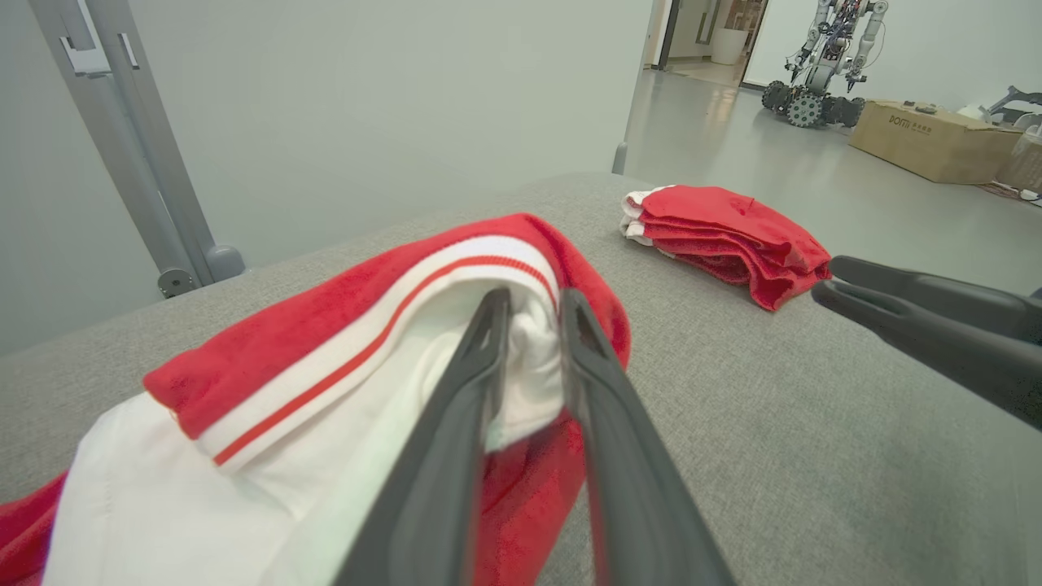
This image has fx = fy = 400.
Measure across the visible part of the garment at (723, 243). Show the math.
Real span ≈ 7.4 cm
Edge pixels: (709, 272), (747, 197)
Span in the image = √((747 - 709)² + (272 - 197)²) = 84 px
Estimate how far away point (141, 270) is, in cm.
48.0
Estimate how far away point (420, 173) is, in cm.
72.0
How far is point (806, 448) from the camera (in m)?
0.224
